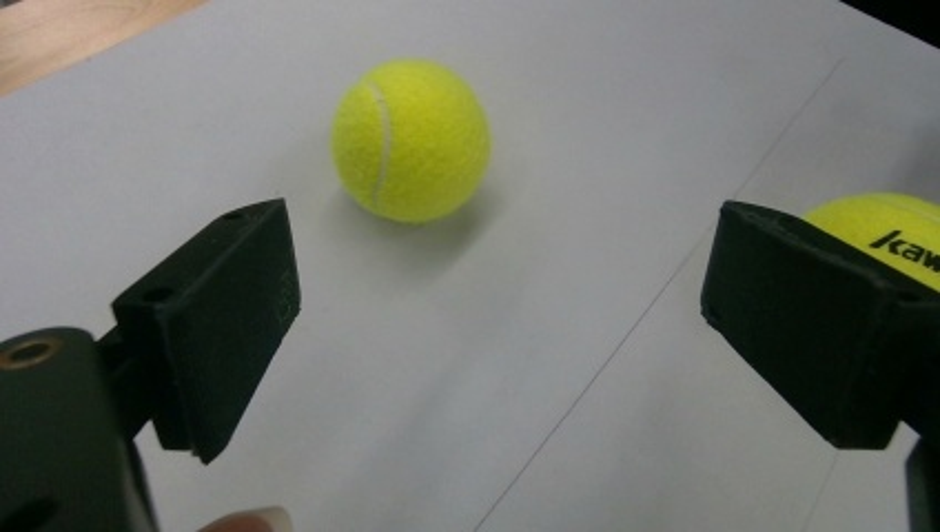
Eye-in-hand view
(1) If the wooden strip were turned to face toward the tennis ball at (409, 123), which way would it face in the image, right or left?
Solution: Right
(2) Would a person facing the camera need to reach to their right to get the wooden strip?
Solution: Yes
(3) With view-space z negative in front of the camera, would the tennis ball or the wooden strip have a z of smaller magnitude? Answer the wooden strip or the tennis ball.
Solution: The tennis ball
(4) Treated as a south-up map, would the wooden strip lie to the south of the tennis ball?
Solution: Yes
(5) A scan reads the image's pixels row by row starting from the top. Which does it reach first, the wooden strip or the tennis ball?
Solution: The wooden strip
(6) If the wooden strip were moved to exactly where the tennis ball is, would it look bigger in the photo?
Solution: Yes
